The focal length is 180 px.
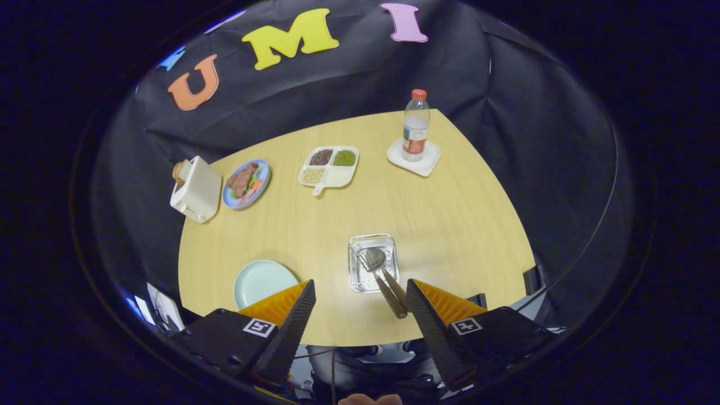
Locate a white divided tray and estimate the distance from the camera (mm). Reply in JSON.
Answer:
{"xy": [329, 166], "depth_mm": 474}

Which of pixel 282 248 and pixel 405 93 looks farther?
pixel 405 93

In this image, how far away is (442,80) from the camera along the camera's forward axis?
0.560m

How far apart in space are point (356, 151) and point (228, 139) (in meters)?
0.682

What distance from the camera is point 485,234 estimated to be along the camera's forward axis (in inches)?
12.91

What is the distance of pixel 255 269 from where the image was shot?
0.343 meters

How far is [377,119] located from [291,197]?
17.36 inches

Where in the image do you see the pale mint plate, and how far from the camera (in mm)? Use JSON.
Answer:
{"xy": [264, 281], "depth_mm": 333}

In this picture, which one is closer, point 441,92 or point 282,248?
point 282,248

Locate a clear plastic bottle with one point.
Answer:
(416, 127)

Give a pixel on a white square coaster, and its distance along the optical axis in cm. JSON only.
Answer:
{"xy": [426, 162], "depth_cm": 44.7}

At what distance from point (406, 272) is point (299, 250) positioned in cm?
23.7

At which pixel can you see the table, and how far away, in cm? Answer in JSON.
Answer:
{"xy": [450, 214], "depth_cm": 36.9}

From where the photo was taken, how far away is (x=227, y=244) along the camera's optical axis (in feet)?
1.315

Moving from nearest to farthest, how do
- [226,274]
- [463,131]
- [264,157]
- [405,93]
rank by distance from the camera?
[226,274] < [264,157] < [405,93] < [463,131]

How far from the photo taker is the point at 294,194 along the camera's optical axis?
18.27 inches

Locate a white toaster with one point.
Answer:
(197, 189)

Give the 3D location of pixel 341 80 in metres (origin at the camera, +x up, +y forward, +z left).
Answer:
(0.574, 0.543, 0.093)

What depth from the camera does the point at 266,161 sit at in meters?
0.562

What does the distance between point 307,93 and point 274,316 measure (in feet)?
2.601

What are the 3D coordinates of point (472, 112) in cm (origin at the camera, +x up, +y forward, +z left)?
(55.3, 68.7, -55.2)

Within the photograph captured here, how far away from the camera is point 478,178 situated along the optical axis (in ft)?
1.334

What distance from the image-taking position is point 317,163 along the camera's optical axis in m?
0.488
